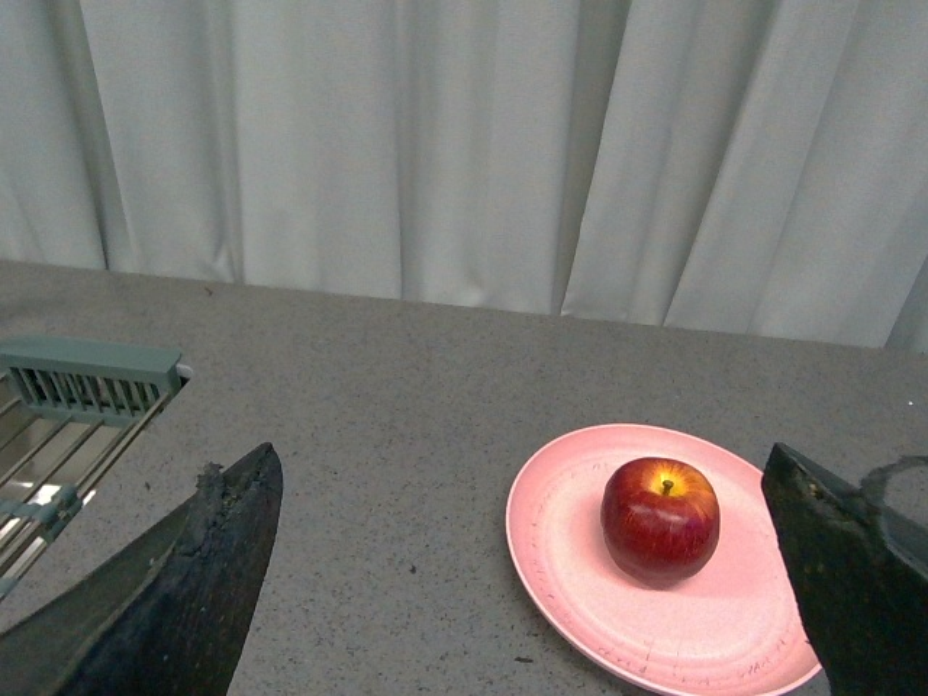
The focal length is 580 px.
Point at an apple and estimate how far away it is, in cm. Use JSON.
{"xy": [659, 514], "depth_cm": 36.6}
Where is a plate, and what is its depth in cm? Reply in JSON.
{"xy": [722, 634], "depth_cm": 37.3}
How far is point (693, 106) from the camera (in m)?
0.58
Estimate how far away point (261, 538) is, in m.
0.09
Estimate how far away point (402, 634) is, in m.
0.37
